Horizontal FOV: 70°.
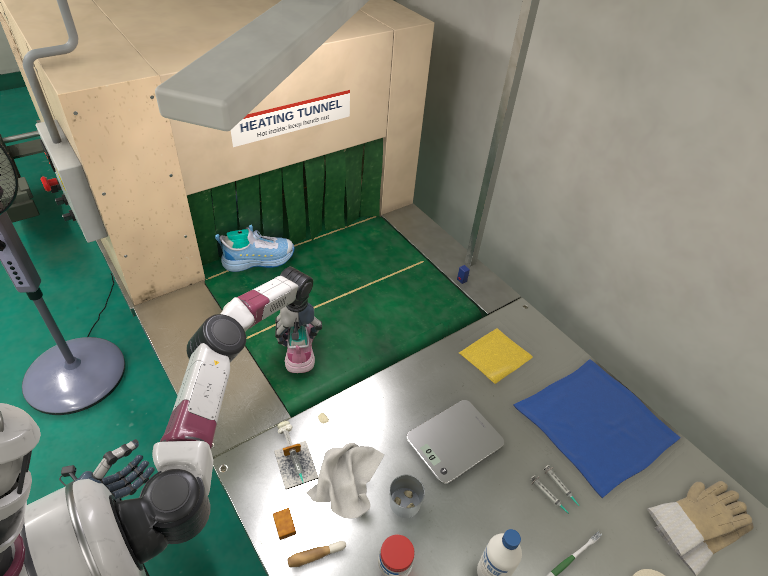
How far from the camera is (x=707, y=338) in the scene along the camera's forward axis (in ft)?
5.901

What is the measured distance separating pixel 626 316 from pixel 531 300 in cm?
47.7

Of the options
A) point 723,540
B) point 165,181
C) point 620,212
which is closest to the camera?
point 723,540

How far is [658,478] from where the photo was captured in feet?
4.725

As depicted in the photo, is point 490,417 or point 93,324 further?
point 93,324

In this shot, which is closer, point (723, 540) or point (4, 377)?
point (723, 540)

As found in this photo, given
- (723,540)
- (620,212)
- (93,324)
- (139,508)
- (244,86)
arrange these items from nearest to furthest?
(244,86) → (139,508) → (723,540) → (620,212) → (93,324)

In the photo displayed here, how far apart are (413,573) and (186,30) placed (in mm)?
1552

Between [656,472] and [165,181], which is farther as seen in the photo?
[165,181]

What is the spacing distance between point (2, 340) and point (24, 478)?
2.362 m

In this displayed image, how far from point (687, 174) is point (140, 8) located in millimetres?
1726

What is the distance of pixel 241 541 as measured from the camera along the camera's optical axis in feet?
6.660

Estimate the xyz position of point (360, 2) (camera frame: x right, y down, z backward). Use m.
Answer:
(-0.048, -0.579, -1.119)

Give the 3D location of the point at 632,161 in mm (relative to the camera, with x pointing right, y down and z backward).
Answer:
(805, -410, -1789)

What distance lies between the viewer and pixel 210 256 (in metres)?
1.889

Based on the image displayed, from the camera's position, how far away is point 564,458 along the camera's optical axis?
146.4 centimetres

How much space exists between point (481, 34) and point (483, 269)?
0.919m

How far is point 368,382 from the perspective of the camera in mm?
1599

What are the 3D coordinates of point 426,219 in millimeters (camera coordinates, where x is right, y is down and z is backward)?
(167, -269, -2171)

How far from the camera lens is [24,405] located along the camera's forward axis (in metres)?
2.373

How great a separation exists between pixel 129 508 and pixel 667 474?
1292 mm

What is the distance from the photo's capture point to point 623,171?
1.830 m

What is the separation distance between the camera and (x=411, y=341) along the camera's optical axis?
5.681 ft
